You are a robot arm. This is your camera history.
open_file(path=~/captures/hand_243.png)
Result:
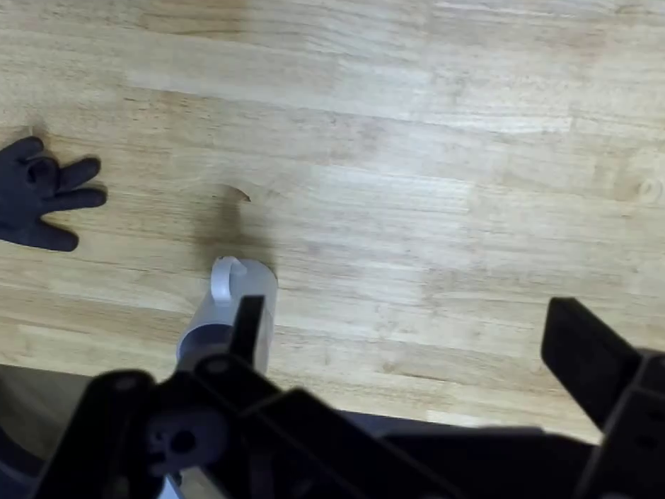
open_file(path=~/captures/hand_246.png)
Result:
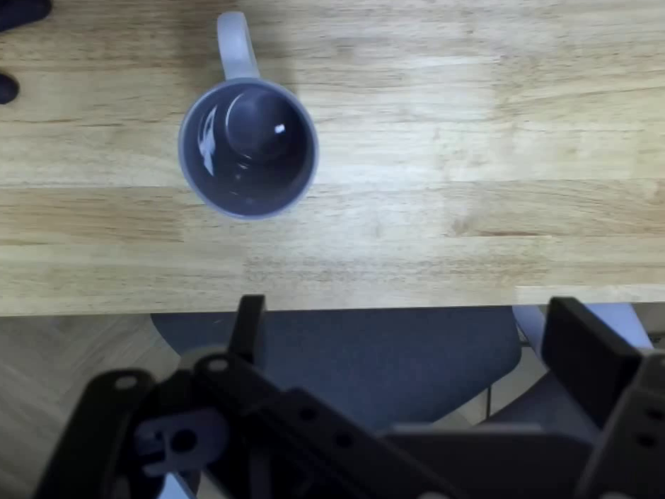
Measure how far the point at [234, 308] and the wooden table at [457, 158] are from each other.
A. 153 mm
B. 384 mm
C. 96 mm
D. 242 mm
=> D
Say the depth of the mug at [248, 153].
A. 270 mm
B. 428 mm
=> B
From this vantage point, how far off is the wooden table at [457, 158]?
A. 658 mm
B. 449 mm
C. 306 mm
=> B
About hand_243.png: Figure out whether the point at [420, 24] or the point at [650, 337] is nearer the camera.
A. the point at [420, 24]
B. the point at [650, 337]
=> A
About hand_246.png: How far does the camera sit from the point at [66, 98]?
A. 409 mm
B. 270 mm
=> A
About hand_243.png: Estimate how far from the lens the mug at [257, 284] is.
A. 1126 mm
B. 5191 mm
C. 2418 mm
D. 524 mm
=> D
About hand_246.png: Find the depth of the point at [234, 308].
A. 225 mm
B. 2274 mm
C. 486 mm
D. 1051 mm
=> C
